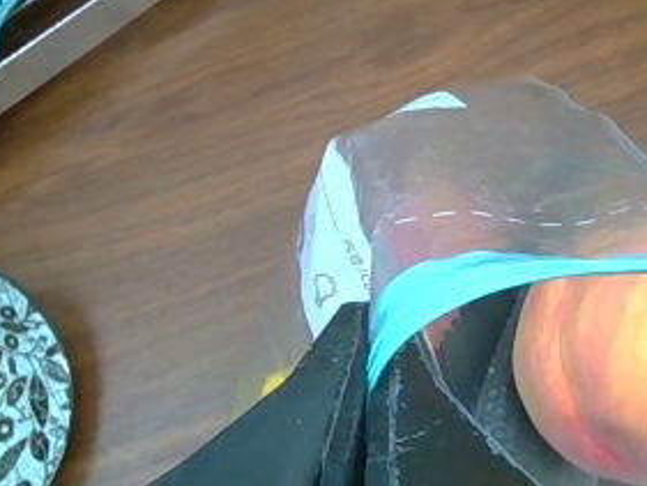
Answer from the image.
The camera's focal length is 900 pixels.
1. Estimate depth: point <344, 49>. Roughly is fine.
42 centimeters
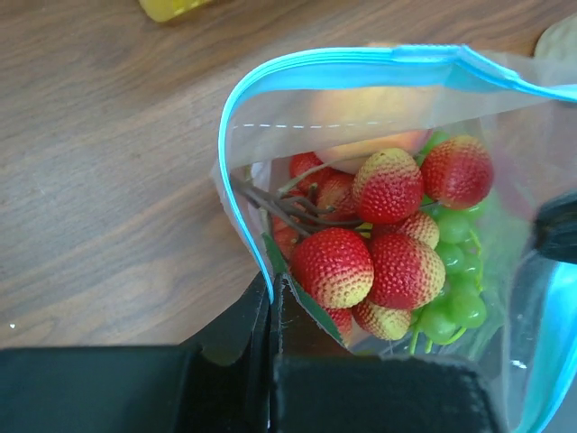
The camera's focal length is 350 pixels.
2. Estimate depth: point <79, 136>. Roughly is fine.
30 centimeters
